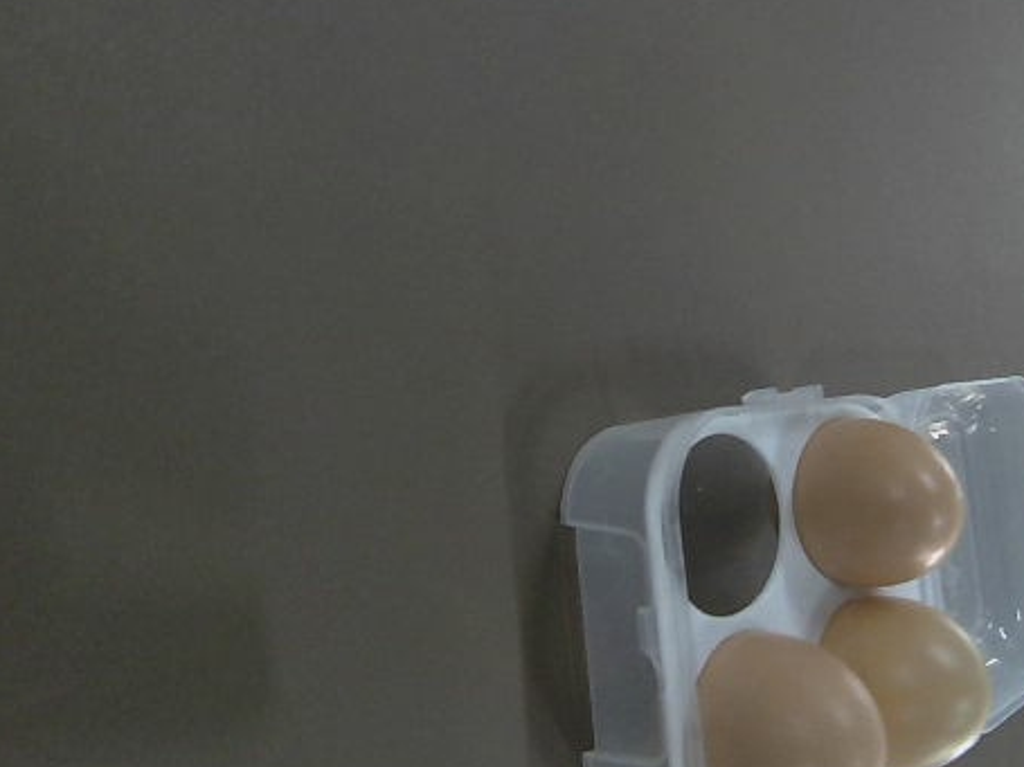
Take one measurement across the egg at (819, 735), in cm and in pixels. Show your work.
Physical size: about 3.9 cm
Edge pixels: (703, 735), (885, 735)
Apparent size = 885 - 703 = 182 px
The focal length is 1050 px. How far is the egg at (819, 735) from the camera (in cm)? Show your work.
Depth = focal length * physical size / apparent size = 1050 * 3.9 / 182 = 22.5 cm
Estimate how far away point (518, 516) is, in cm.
23.7
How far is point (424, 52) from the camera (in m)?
0.23
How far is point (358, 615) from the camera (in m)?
0.21
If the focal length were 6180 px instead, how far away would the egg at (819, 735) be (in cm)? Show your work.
Depth = focal length * physical size / apparent size = 6180 * 3.9 / 182 = 132.4 cm
